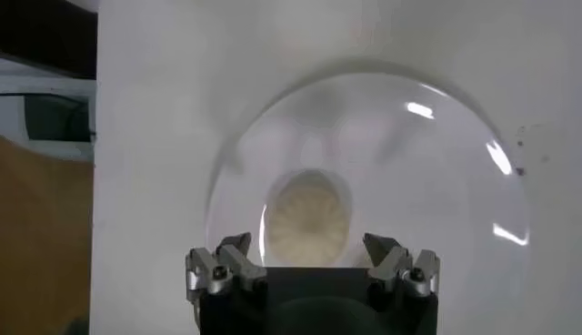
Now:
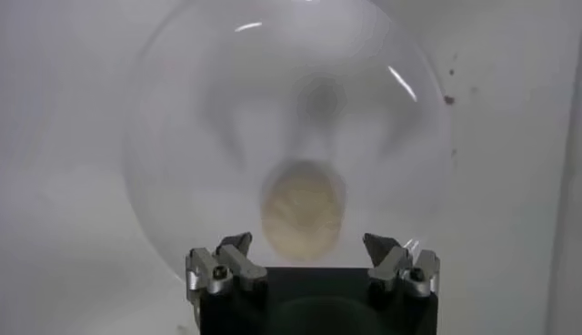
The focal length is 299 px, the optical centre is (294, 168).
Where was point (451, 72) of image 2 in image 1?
[519, 143]
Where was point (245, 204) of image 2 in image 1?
hidden
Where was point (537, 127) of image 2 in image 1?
out of view
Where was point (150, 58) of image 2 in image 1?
[232, 158]
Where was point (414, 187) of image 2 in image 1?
[491, 266]
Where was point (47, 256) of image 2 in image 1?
out of view
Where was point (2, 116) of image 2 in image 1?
[103, 216]
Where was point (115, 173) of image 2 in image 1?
hidden
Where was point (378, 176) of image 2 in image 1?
[453, 255]
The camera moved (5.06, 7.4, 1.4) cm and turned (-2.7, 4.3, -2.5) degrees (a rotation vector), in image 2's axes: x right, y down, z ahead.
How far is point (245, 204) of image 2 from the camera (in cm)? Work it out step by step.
Same point in image 1: hidden, so can't triangulate
Depth ≈ 29.6 cm
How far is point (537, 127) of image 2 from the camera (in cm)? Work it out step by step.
Same point in image 1: out of view, so can't triangulate
Depth ≈ 32.5 cm
